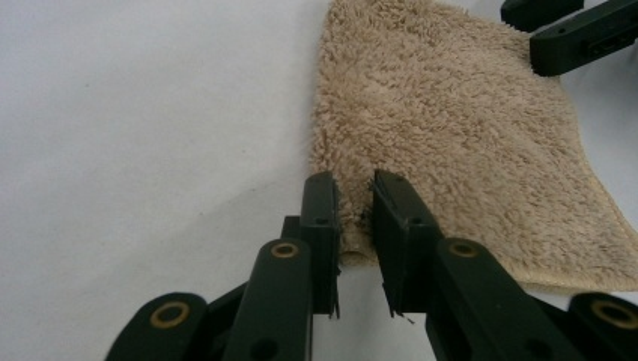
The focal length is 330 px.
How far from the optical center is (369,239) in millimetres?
95

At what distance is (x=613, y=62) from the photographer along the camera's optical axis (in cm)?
21.0

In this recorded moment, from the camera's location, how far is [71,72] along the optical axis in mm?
117

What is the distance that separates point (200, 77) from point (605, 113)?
0.218 m

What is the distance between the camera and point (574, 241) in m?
0.103

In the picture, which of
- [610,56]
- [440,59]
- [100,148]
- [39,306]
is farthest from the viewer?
[610,56]

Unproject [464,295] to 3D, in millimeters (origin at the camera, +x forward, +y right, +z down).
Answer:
(54, 24, 19)

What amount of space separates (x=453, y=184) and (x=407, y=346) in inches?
2.16

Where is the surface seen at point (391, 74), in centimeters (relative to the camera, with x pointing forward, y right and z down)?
(13.1, 2.9, -4.3)

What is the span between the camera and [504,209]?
105 mm

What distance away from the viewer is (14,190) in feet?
0.318

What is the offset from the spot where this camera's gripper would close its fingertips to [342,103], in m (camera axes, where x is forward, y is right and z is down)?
(0.002, -0.002, -0.035)

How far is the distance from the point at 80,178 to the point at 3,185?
19mm

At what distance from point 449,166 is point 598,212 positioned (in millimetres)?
54

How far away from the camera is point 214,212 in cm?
10.8

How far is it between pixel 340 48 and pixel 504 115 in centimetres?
7.1

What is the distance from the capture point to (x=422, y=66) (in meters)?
0.137

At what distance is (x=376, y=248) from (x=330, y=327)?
0.104ft

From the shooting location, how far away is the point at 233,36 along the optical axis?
14.3 cm

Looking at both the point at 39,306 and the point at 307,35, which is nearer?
the point at 39,306

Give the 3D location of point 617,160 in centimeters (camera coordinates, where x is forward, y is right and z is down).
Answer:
(17.0, 15.6, -1.1)

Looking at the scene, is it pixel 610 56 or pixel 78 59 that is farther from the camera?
pixel 610 56

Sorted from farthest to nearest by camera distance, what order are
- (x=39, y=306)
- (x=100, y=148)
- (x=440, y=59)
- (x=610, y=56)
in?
(x=610, y=56)
(x=440, y=59)
(x=100, y=148)
(x=39, y=306)

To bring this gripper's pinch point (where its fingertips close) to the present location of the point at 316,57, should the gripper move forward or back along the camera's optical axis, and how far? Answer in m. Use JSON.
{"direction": "forward", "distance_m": 0.035}

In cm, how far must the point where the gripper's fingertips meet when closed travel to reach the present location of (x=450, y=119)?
5.1

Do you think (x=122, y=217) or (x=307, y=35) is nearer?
(x=122, y=217)

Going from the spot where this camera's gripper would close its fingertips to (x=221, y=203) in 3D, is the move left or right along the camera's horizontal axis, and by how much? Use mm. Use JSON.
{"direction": "left", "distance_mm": 43}
